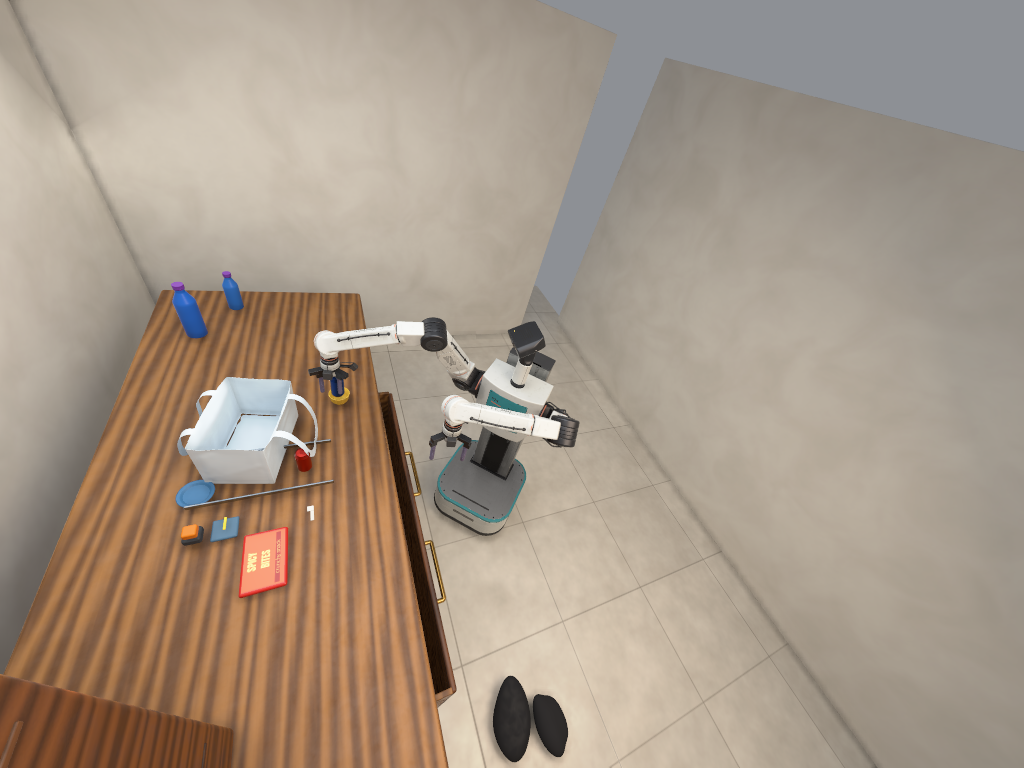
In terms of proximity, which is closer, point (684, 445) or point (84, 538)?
point (84, 538)

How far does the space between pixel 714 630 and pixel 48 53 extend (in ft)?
14.917

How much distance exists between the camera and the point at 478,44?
213.7cm

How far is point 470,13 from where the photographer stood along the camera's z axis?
79.91 inches

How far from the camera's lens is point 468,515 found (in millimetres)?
2152

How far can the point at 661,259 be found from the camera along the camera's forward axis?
291.9 centimetres

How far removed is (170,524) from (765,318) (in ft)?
10.007

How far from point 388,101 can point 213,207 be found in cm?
125.9

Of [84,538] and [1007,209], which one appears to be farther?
[1007,209]

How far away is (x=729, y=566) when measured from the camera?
259.6 cm

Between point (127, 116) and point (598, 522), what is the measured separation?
356.3 centimetres

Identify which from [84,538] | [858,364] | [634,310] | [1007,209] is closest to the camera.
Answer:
[84,538]

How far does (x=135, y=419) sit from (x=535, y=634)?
211.0 cm

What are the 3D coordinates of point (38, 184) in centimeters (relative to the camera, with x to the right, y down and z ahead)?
(-204.8, -86.3, 156.4)

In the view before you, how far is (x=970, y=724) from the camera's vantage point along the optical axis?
1.634 meters

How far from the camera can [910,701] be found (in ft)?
5.932

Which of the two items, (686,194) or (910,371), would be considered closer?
(910,371)

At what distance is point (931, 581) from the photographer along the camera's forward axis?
170.5cm

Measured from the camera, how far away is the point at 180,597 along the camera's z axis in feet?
3.569

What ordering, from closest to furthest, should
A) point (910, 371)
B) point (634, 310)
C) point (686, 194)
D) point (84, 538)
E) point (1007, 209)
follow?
point (84, 538) < point (1007, 209) < point (910, 371) < point (686, 194) < point (634, 310)

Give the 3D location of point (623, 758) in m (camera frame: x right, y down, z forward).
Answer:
(0.529, 1.778, 1.717)

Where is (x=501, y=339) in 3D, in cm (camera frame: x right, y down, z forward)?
(-11.1, -47.1, 382.9)

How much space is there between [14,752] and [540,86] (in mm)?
3181
